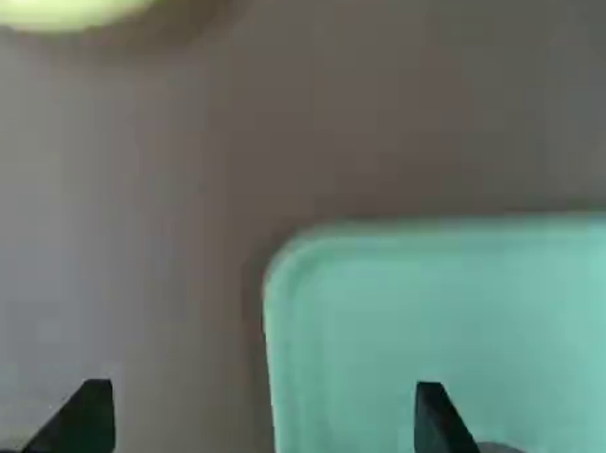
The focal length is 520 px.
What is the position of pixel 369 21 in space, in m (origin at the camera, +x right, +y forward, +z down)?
(0.030, 0.227, -0.091)

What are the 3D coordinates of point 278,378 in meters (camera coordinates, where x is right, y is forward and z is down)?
(-0.012, 0.253, 0.075)

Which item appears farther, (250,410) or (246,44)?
(250,410)

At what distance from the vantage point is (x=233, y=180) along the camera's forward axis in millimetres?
245

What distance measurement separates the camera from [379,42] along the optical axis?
0.750 feet

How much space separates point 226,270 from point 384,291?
77 millimetres

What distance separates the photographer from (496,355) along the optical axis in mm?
244

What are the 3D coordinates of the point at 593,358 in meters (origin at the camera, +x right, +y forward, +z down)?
(0.135, 0.240, 0.062)

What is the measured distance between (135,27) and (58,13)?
33 millimetres

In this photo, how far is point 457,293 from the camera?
240 millimetres

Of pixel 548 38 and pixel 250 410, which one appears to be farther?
pixel 250 410

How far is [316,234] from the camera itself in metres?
0.240

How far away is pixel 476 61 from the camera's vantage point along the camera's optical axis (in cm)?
22.6

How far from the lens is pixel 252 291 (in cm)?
25.3

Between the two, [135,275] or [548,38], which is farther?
[135,275]

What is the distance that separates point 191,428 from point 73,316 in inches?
3.35

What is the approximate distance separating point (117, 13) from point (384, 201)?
149 millimetres

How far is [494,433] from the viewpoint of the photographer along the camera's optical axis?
0.251 meters

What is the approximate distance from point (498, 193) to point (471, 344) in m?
0.072

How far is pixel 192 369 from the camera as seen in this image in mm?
263

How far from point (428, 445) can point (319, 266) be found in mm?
126
